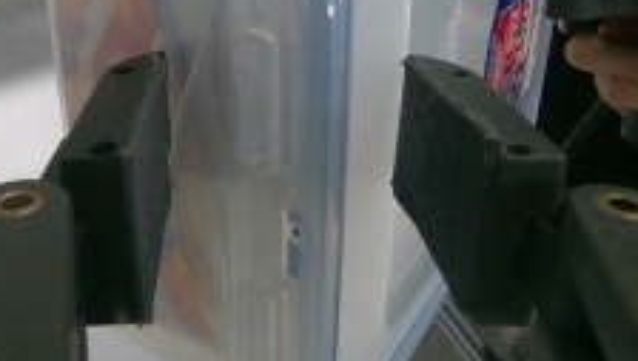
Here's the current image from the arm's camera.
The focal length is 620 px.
- Give me the range from the camera to point (44, 336).
- around 2 in
- How far is point (383, 243) from where the picture was taken?
- around 6 in
- need distance point (337, 61) to point (391, 265)
- around 3 in
- How much farther away does point (38, 154) sit than point (337, 61)?
- around 8 in
- Compute the depth of point (391, 265) in camera coordinates.
- around 7 in
- Checking: how far is point (457, 251) from my camera right now?
- around 4 in
- Give an estimate of the distance between point (383, 243) and point (457, 251).
- around 3 in
